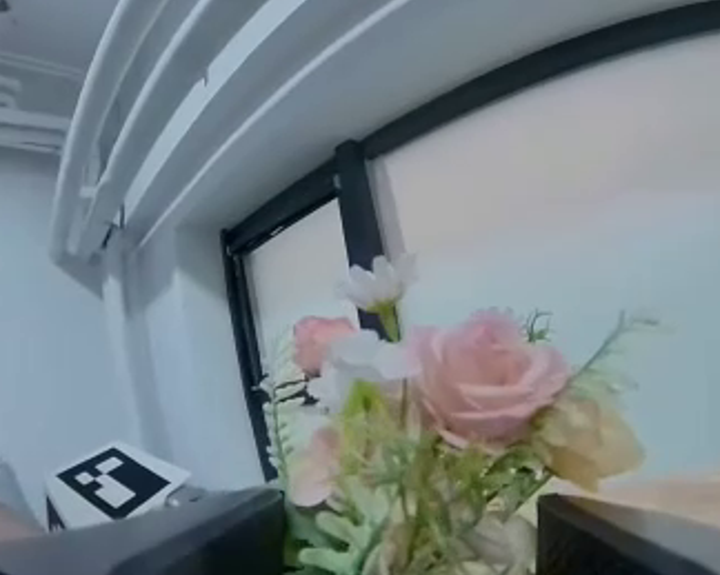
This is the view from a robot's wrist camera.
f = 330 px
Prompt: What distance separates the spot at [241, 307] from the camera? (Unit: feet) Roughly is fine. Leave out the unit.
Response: 6

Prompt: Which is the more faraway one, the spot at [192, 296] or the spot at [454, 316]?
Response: spot at [192, 296]

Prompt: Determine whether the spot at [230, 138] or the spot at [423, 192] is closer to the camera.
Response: spot at [423, 192]

